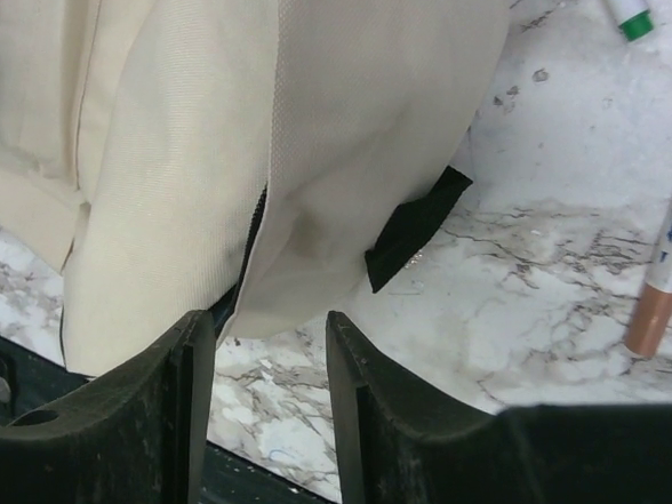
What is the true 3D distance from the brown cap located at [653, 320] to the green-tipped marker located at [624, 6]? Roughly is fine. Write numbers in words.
Thirteen centimetres
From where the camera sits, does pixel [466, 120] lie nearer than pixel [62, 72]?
Yes
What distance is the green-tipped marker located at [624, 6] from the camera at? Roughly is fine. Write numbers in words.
Twenty-one centimetres
